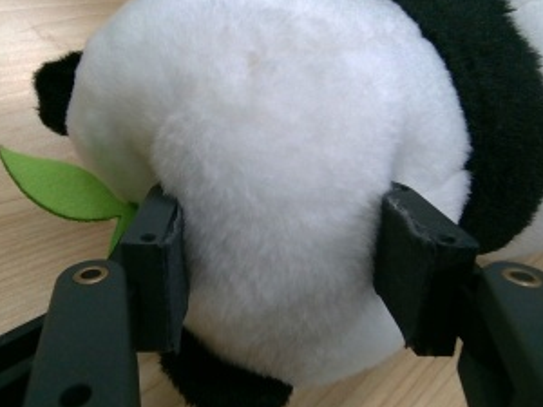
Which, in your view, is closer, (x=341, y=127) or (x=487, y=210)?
(x=341, y=127)

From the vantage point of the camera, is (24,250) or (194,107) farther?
(24,250)

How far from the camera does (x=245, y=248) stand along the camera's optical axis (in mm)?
77

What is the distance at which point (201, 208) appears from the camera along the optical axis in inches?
3.02

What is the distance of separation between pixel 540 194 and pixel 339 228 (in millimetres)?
84

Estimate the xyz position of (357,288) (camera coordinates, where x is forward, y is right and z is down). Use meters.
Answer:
(0.084, 0.018, 0.018)

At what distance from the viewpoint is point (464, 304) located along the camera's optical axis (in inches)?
2.73

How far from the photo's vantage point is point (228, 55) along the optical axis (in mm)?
80

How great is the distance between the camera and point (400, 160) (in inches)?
3.82

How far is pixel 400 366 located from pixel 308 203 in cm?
12.7

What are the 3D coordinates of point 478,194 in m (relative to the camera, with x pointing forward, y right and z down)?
(0.116, 0.058, -0.003)

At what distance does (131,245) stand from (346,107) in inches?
2.06

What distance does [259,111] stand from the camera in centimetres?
7.7

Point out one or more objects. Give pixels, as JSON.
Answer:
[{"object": "green felt leaf", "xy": [64, 190]}]

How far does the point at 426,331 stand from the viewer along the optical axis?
71 mm

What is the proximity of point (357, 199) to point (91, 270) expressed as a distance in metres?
0.054

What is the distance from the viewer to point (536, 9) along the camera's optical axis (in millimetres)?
123
